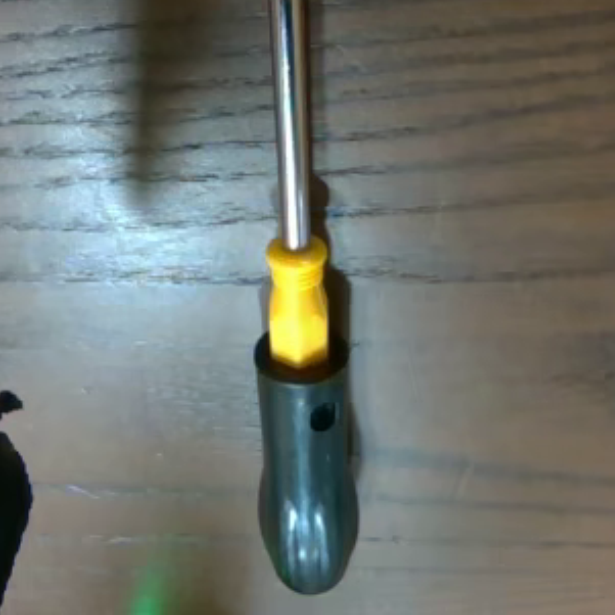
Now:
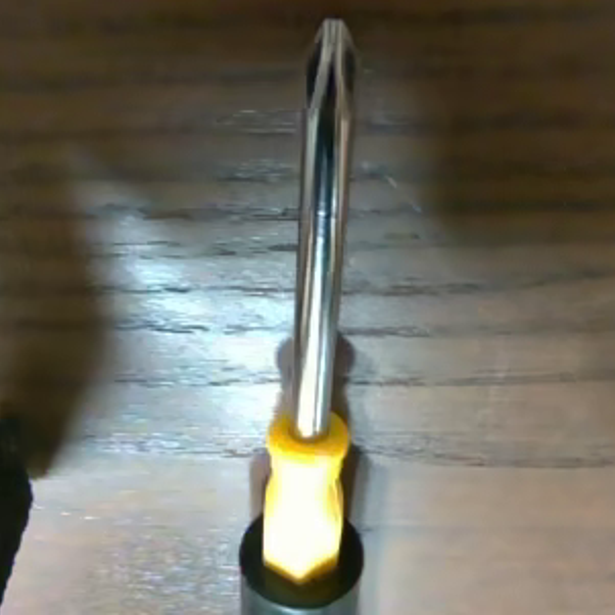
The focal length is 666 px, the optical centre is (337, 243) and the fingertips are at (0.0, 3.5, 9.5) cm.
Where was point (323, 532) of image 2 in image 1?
[314, 326]
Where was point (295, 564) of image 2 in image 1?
[293, 351]
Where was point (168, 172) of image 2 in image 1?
[178, 52]
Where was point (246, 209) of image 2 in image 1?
[236, 78]
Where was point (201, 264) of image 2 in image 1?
[208, 124]
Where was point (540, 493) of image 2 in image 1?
[486, 304]
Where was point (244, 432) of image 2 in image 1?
[252, 262]
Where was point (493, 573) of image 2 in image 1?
[457, 374]
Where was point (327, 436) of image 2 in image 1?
[310, 248]
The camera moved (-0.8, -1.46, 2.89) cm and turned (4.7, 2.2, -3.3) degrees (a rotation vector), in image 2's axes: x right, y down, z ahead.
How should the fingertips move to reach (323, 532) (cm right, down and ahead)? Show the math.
In image 1: (314, 326)
Lens distortion: small
Without the rotation = (314, 326) rotated by (-4.7, -2.2, 3.3) degrees = (281, 380)
Disparity in y = 380 - 532 = -152 px
Pixels from centre = 380 - 243 = 137 px
Depth = (focal length * move down - pixels from centre * move ahead) / disparity = (666 * (-1.46) - 137 * 2.89) / (-152) = (-972.36 - 395.93) / (-152) = -1368.29 / (-152) = 9.0 cm
Right of the camera = (x - centre x) * depth / focal length = (323 - 337) * 9.0 / 666 = -0.2 cm
Down from the camera = (y - centre y) * depth / focal length = (532 - 243) * 9.0 / 666 = 3.9 cm
Offset = (right, down, depth) - fingertips = (-0.2, 3.9, 9.0) - (0.0, 3.5, 9.5) = (-0.2, 0.4, -0.5) cm
Between the fingers? yes
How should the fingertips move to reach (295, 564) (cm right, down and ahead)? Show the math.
In image 1: (293, 351)
Lens distortion: small
Without the rotation = (293, 351) rotated by (-4.7, -2.2, 3.3) degrees = (258, 405)
Disparity in y = 405 - 564 = -159 px
Pixels from centre = 405 - 243 = 162 px
Depth = (focal length * move down - pixels from centre * move ahead) / disparity = (666 * (-1.46) - 162 * 2.89) / (-159) = (-972.36 - 468.18) / (-159) = -1440.54 / (-159) = 9.1 cm
Right of the camera = (x - centre x) * depth / focal length = (295 - 337) * 9.1 / 666 = -0.6 cm
Down from the camera = (y - centre y) * depth / focal length = (564 - 243) * 9.1 / 666 = 4.4 cm
Offset = (right, down, depth) - fingertips = (-0.6, 4.4, 9.1) - (0.0, 3.5, 9.5) = (-0.6, 0.9, -0.4) cm
Between the fingers? yes
